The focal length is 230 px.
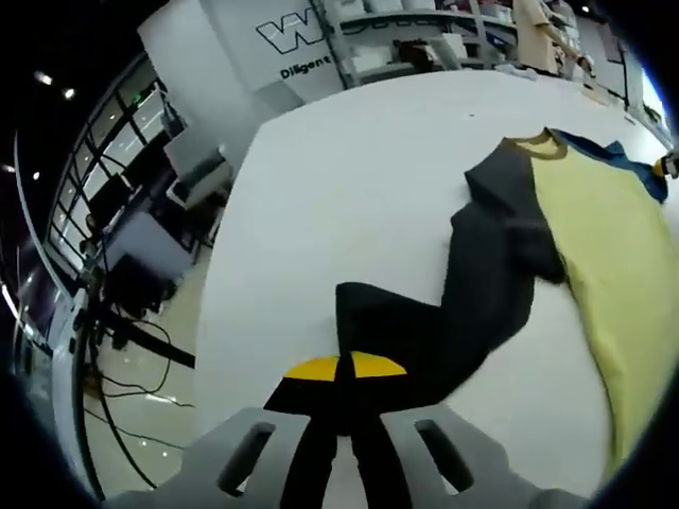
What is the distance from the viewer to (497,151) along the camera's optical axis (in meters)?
0.22

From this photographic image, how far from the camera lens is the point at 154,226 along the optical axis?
1.23 meters

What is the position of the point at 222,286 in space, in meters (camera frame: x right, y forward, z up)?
(-0.141, 0.230, -0.037)

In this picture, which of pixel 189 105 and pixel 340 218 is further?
pixel 189 105

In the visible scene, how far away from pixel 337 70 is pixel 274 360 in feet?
8.56

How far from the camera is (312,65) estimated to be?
5.617 ft

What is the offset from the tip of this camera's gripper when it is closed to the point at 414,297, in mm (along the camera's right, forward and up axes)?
(53, 32, 19)

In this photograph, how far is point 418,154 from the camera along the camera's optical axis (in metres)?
0.27

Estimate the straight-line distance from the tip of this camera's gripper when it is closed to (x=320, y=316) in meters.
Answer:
0.05

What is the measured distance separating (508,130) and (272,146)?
0.51m

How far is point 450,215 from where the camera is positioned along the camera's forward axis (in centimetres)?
19.0

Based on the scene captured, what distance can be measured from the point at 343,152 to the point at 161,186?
1801 millimetres

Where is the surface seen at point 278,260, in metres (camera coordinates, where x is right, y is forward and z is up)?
(-0.068, 0.225, -0.006)

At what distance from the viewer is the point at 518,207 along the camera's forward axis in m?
0.15

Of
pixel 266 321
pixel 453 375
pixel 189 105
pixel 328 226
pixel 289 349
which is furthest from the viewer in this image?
pixel 189 105

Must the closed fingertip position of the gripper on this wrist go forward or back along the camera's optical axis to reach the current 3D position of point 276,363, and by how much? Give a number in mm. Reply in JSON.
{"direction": "forward", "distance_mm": 32}

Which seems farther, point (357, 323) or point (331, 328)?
point (331, 328)

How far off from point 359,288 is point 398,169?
0.19 meters

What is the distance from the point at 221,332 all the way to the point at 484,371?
22.7 cm

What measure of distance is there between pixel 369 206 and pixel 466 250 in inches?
4.63

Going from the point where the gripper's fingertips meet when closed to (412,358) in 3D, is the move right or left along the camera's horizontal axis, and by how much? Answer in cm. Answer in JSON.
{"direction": "right", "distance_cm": 4.1}

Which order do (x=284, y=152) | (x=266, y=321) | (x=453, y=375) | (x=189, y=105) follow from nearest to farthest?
(x=453, y=375) → (x=266, y=321) → (x=284, y=152) → (x=189, y=105)

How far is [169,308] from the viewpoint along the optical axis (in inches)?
57.55

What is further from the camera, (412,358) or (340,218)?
(340,218)

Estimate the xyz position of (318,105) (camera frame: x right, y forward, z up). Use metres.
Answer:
(-0.089, 0.652, 0.513)

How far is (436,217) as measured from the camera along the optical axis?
0.19 meters

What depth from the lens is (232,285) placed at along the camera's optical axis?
0.739 ft
